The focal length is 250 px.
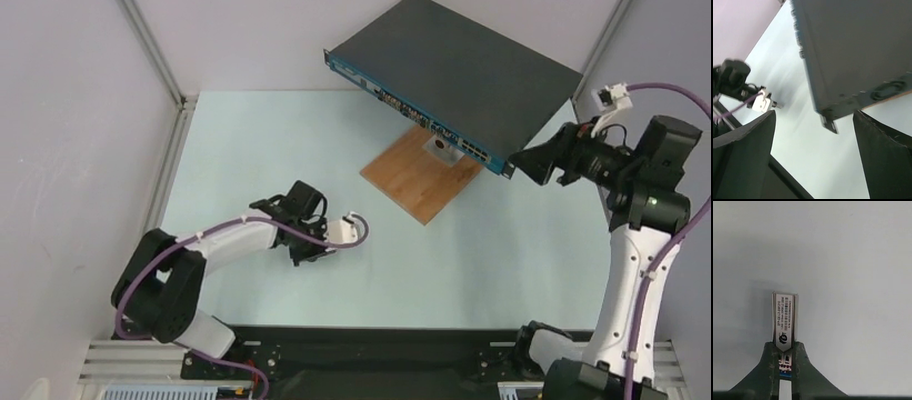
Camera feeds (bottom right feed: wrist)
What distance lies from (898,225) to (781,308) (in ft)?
0.243

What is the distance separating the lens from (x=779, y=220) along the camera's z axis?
5.03 inches

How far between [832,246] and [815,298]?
0.031 m

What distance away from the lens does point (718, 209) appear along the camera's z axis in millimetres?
125

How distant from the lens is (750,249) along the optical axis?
0.436 feet

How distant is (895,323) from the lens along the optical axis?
152 mm

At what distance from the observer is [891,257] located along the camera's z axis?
13.7 cm

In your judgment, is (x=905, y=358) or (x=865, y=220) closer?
(x=865, y=220)

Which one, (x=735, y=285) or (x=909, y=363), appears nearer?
(x=735, y=285)

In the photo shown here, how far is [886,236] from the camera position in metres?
0.132

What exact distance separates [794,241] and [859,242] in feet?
0.110

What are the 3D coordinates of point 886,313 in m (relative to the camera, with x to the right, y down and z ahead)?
(0.043, 0.008, 0.149)

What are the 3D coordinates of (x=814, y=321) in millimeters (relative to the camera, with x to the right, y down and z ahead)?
(1, 13, 150)

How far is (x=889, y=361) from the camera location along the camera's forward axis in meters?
0.162

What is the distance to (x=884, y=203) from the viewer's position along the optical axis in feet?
0.414

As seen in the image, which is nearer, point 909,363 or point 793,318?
point 793,318

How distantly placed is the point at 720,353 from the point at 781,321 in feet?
0.171

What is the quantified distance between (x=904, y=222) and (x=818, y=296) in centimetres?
5.7

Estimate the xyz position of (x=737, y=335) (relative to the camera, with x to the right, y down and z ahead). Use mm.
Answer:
(-49, 22, 153)

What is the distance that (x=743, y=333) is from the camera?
0.500 ft

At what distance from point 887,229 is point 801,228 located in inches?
1.73
